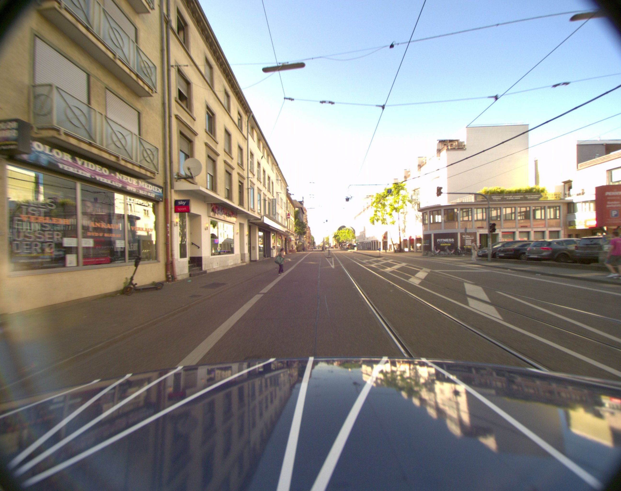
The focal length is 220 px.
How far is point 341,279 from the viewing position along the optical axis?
11213 mm

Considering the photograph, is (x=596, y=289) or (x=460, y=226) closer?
(x=596, y=289)

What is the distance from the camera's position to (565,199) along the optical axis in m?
27.2

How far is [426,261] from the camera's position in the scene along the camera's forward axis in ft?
74.7

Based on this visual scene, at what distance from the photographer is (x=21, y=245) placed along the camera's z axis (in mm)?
4802

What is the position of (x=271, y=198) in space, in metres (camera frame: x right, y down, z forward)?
(-5.18, -6.44, 28.33)

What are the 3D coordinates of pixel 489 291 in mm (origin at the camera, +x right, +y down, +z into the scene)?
(6568, 1618, 8069)

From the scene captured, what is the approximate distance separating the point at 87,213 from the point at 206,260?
592cm

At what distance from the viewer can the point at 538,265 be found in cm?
1372

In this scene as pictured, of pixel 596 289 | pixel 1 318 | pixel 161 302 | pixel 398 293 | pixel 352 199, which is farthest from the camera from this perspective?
pixel 352 199

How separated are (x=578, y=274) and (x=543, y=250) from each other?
299 centimetres

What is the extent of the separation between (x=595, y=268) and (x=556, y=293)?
9.03 meters

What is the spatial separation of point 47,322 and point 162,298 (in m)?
2.45

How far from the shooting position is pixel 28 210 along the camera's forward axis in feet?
16.3

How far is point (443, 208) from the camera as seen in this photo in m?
27.9

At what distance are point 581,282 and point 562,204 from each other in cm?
2653

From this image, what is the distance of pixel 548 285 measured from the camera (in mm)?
9415

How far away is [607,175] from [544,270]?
24647 millimetres

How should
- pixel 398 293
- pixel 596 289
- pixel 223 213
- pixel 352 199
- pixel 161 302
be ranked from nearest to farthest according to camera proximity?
pixel 161 302 < pixel 398 293 < pixel 596 289 < pixel 223 213 < pixel 352 199

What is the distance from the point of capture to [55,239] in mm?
5455

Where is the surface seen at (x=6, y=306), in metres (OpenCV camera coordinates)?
(-6.00, 1.14, 4.28)

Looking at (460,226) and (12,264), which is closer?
(12,264)

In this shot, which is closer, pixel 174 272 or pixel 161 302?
pixel 161 302
